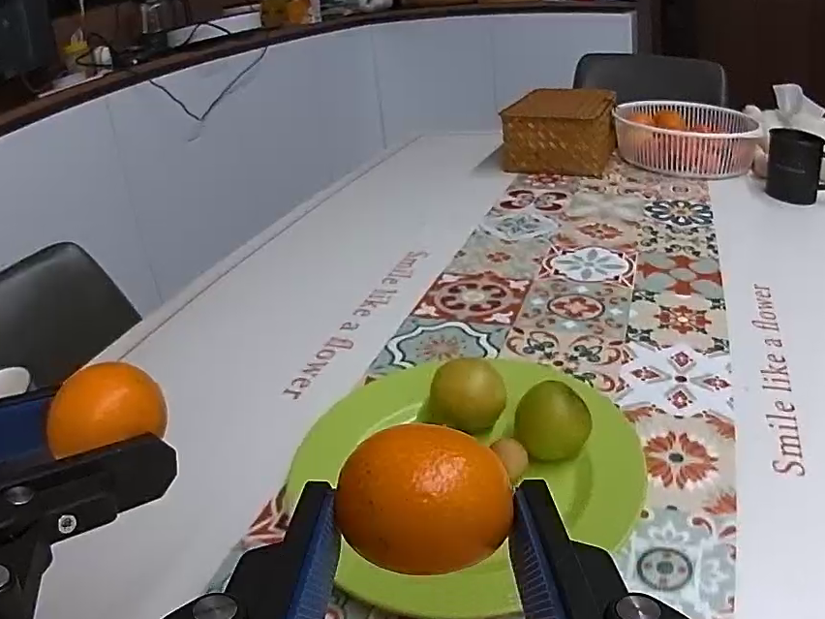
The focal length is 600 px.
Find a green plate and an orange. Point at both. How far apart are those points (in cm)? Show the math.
Green plate: at (600, 489), depth: about 33.6 cm
Orange: at (423, 498), depth: about 10.5 cm
Offset across the image: about 12.1 cm
Depth offset = 33.6 - 10.5 = 23.1 cm
Total distance = sqrt(offset across the image^2 + depth offset^2) = sqrt(12.1^2 + 23.1^2) = 26.1 cm
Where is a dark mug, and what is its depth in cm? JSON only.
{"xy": [794, 161], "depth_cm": 70.0}
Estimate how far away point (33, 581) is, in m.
0.087
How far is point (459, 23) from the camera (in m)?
1.804
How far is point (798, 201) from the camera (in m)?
0.722
